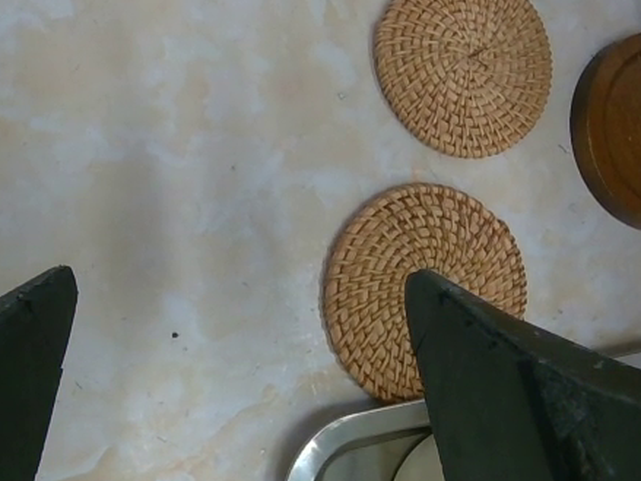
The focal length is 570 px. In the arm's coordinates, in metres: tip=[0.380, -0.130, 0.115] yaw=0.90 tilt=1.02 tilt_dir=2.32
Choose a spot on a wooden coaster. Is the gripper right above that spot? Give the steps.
Wooden coaster: pixel (635, 89)
Where the gripper would land: (188, 286)
Offset right in the image ≈ 0.237 m
Offset up in the image ≈ 0.103 m
Image right, in the arm's axes = (cos(yaw), sin(yaw)) = (cos(0.90), sin(0.90)) = (0.622, 0.783)
Image up, in the arm's axes = (-sin(yaw), cos(yaw)) = (-0.783, 0.622)
Move = offset right * image right + offset up * image up = 0.237 * (0.622, 0.783) + 0.103 * (-0.783, 0.622) = (0.067, 0.250) m
Target = tip + move = (0.380, -0.130) + (0.067, 0.250) = (0.447, 0.120) m
Distance to move = sqrt(0.067^2 + 0.250^2) = 0.259 m
Lined up (within 0.02 m)? 0.259 >= 0.02, so no
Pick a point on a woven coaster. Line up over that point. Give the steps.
Woven coaster: pixel (460, 38)
Where the gripper would land: (188, 286)
Offset right in the image ≈ 0.132 m
Offset up in the image ≈ 0.120 m
Image right, in the arm's axes = (cos(yaw), sin(yaw)) = (cos(0.90), sin(0.90)) = (0.622, 0.783)
Image up, in the arm's axes = (-sin(yaw), cos(yaw)) = (-0.783, 0.622)
Move = offset right * image right + offset up * image up = 0.132 * (0.622, 0.783) + 0.120 * (-0.783, 0.622) = (-0.012, 0.178) m
Target = tip + move = (0.380, -0.130) + (-0.012, 0.178) = (0.368, 0.048) m
Distance to move = sqrt((-0.012)^2 + 0.178^2) = 0.178 m
Lined up already (within 0.02 m)? 0.178 >= 0.02, so no
